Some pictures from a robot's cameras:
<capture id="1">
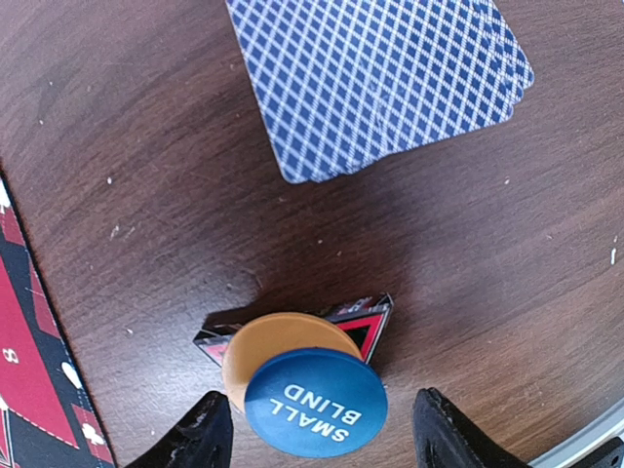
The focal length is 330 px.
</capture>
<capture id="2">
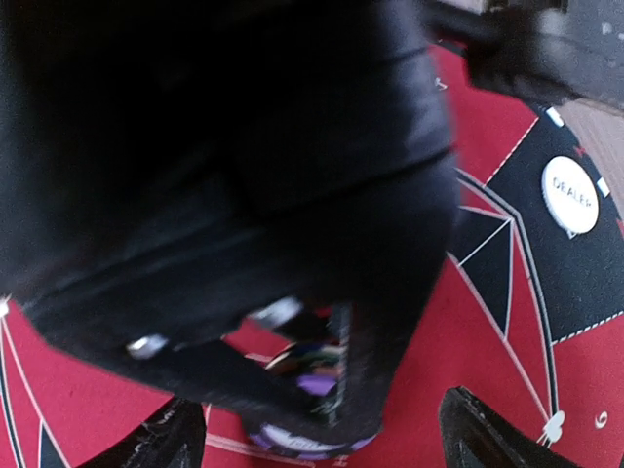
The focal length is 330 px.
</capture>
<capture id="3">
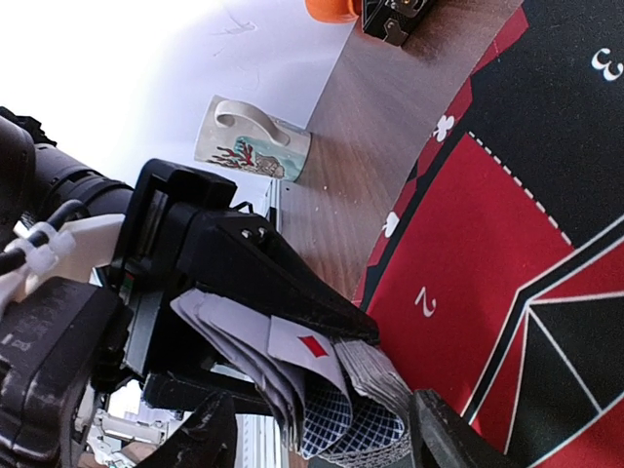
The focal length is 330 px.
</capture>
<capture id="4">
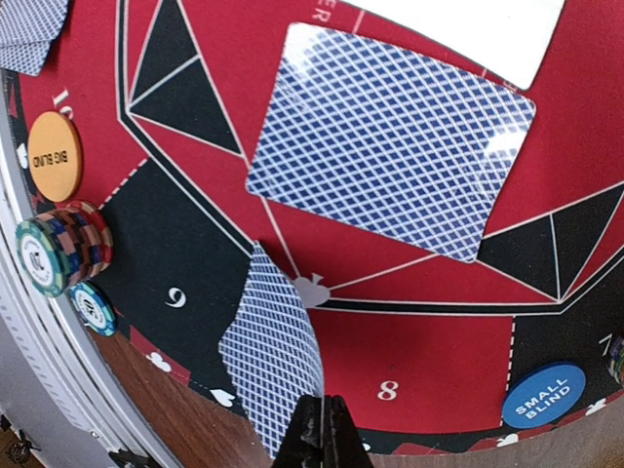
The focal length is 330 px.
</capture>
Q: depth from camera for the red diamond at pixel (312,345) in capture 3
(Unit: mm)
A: 100 mm
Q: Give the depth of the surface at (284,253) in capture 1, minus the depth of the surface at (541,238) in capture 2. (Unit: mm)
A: -39 mm
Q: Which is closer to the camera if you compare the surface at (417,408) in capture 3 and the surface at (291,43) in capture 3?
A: the surface at (417,408) in capture 3
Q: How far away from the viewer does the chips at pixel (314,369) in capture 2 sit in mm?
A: 83 mm
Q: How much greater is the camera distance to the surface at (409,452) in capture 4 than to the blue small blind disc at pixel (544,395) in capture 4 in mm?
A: 33 mm
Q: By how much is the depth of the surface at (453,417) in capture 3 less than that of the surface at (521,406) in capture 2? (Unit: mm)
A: 50 mm
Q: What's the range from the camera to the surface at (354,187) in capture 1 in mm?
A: 103 mm
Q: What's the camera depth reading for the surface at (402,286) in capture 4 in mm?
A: 124 mm
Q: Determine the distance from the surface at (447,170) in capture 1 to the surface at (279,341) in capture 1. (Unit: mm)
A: 75 mm
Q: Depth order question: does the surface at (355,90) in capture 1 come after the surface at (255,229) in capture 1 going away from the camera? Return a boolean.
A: false
